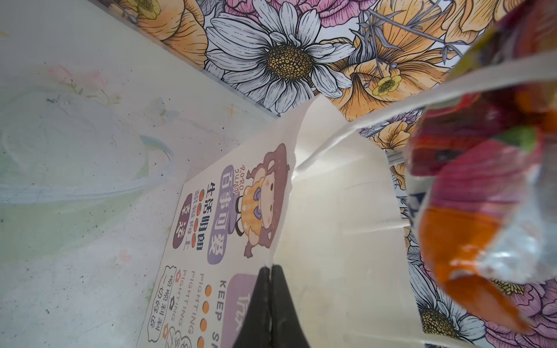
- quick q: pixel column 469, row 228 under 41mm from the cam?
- No
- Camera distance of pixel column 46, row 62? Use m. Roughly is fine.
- 0.26m
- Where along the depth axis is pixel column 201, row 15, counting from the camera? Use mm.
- 359mm
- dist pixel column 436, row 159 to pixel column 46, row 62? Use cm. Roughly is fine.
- 43cm
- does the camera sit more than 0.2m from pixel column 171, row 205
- Yes
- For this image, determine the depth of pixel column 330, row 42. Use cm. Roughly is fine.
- 40cm
